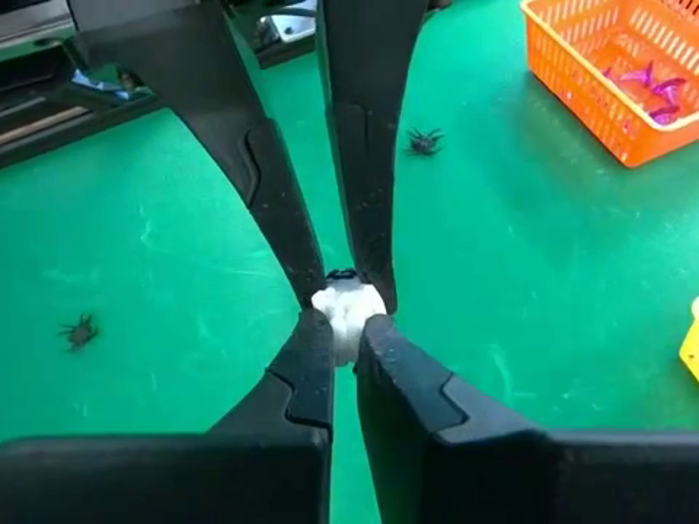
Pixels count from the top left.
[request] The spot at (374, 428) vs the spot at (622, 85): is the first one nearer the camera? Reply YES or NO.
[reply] YES.
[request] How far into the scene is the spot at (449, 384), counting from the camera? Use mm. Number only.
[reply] 73
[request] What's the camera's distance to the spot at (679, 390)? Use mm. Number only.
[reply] 280
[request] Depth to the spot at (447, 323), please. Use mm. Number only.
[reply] 315
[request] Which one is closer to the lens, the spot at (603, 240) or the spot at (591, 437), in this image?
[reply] spot at (591, 437)
